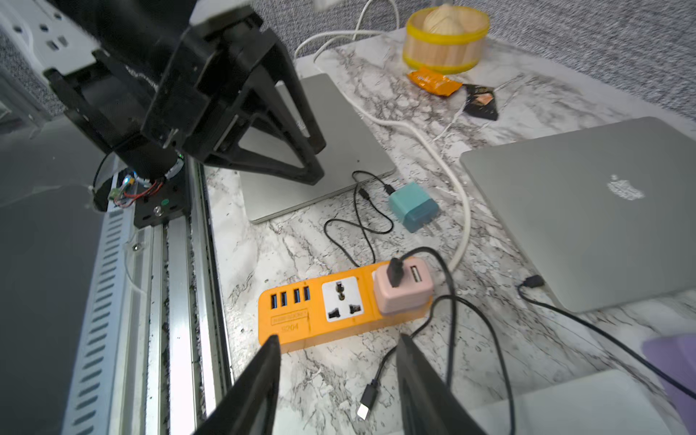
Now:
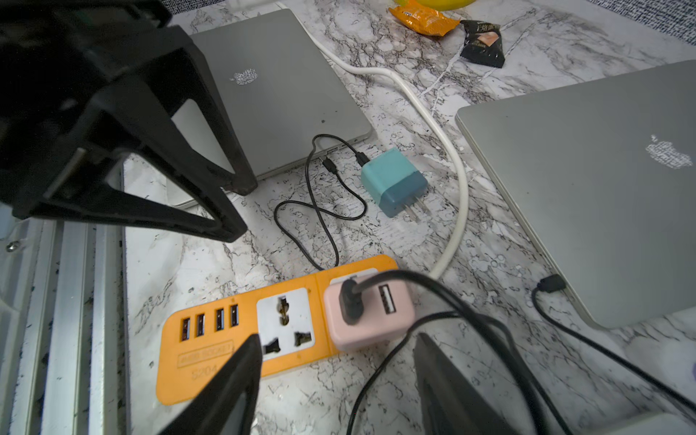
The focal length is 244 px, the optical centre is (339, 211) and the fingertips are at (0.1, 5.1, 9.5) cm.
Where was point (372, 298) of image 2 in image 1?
[406, 273]
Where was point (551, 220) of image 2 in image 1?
[533, 236]
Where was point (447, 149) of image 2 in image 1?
[454, 182]
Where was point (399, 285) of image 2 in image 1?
[423, 265]
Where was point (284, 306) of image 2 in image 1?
[341, 288]
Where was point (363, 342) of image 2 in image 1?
[402, 299]
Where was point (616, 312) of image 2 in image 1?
[581, 302]
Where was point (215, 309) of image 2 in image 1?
[293, 289]
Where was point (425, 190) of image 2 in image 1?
[437, 213]
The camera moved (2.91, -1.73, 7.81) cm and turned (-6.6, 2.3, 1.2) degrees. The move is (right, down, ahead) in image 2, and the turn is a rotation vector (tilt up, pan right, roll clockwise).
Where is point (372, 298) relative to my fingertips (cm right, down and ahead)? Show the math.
Same point in image 1: (406, 273)
Lens distortion: small
Corrected for the turn = (406, 273) rotated by (6.6, -2.3, -1.2) degrees = (395, 242)
Parallax in y = 242 - 298 = -56 px
Pixels from centre = 242 - 211 = 31 px
Depth = (focal length · move down - pixels from centre · move ahead) / parallax = (244 · (-1.73) - 31 · 7.81) / (-56) = (-422.12 - 242.11) / (-56) = -664.23 / (-56) = 11.9 cm
Right of the camera ≈ 1.6 cm
Down from the camera ≈ 4.0 cm
From the fingertips = (right, down, depth) - fingertips = (1.6, 4.0, 11.9) - (0.1, 5.1, 9.5) = (1.5, -1.1, 2.4) cm
Is that point where the fingertips would close? no
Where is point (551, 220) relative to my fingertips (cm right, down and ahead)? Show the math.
Same point in image 1: (533, 236)
Lens distortion: small
Corrected for the turn = (533, 236) rotated by (6.6, -2.3, -1.2) degrees = (517, 204)
Parallax in x = 517 - 551 = -34 px
Pixels from centre = 517 - 339 = 178 px
Depth = (focal length · move right - pixels from centre · move ahead) / parallax = (244 · 2.91 - 178 · 7.81) / (-34) = (710.04 - 1390.18) / (-34) = -680.14 / (-34) = 20.0 cm
Right of the camera = (x - centre x) · depth / focal length = (551 - 339) · 20.0 / 244 = 17.4 cm
Down from the camera = (y - centre y) · depth / focal length = (220 - 211) · 20.0 / 244 = 0.7 cm
From the fingertips = (right, down, depth) - fingertips = (17.4, 0.7, 20.0) - (0.1, 5.1, 9.5) = (17.3, -4.4, 10.5) cm
Is that point where the fingertips would close? no
